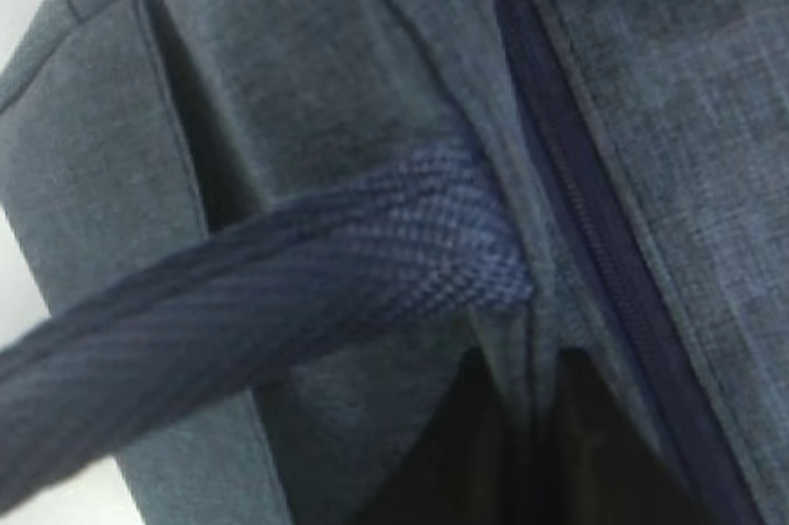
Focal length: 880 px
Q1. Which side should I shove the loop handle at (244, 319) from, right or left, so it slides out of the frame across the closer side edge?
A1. right

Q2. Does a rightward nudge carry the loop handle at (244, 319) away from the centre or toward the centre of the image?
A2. toward the centre

